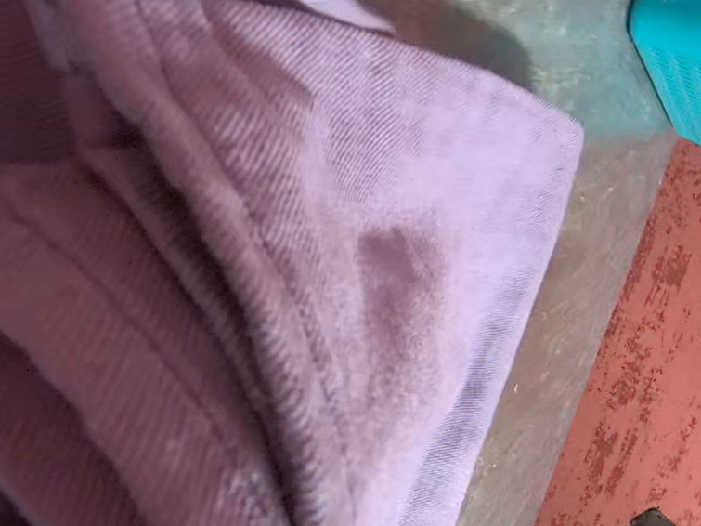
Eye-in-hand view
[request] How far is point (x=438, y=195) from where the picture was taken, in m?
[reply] Maybe 0.219 meters.
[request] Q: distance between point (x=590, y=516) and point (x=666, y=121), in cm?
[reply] About 43.9 centimeters apart.
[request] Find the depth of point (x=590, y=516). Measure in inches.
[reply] 30.9 inches from the camera.
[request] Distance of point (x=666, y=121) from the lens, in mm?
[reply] It's about 627 millimeters away.
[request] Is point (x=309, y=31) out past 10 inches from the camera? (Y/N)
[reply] N.
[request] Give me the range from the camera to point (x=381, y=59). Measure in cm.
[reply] Roughly 17.0 centimeters.
